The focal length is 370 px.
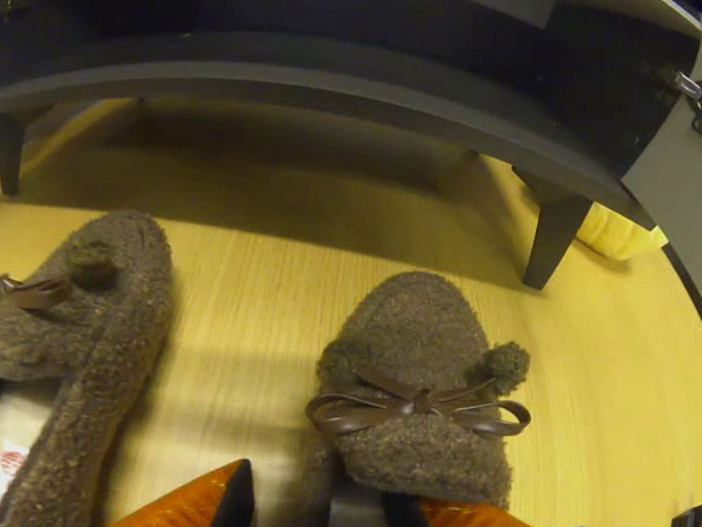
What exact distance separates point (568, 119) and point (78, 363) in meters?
0.388

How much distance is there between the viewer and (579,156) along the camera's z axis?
0.647 feet

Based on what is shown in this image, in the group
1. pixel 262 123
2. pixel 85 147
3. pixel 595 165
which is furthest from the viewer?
pixel 262 123

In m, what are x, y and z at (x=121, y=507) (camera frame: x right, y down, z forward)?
(-0.101, 0.118, 0.097)

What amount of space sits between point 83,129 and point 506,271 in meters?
0.481

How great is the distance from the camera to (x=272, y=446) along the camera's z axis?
0.141 meters

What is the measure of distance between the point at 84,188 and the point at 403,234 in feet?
0.885

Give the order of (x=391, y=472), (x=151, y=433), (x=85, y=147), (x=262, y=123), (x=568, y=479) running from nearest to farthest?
1. (x=391, y=472)
2. (x=151, y=433)
3. (x=568, y=479)
4. (x=85, y=147)
5. (x=262, y=123)

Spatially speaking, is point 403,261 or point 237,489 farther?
point 403,261

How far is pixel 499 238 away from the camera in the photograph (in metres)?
0.311

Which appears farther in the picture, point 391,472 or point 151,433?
point 151,433

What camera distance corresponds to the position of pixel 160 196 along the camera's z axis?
0.807 ft

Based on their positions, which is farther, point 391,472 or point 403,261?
point 403,261

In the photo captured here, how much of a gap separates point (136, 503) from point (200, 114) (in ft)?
1.429

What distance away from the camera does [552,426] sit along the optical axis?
182 millimetres

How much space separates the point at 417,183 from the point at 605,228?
0.213 metres

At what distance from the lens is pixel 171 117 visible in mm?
355

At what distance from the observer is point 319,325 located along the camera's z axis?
0.197 meters

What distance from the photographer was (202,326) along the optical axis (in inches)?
6.98

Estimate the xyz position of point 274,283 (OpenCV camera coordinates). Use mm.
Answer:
(-46, 13, 211)

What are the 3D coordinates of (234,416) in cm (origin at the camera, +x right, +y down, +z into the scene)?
(-5.5, 8.1, 14.7)

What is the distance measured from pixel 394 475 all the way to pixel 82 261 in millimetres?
140

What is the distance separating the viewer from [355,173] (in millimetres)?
327
